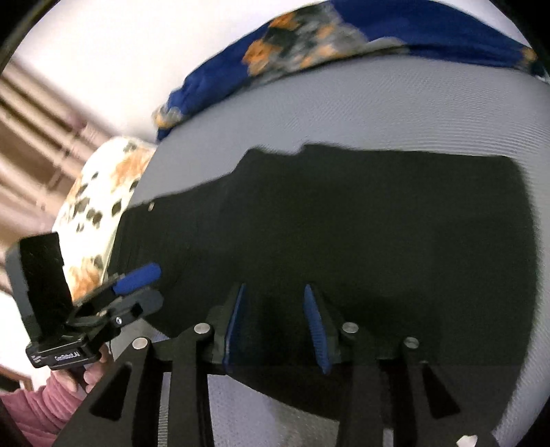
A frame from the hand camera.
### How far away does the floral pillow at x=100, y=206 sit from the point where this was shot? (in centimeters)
It's roughly 49.7 cm from the lens.

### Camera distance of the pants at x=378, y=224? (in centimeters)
About 14.4 cm from the camera.

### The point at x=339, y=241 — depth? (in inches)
It's 6.0 in away.

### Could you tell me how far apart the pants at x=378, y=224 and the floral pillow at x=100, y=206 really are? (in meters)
Somewhere around 0.723 m.

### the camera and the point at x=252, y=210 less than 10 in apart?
Yes.

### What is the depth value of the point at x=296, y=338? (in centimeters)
It's about 13.7 cm away.

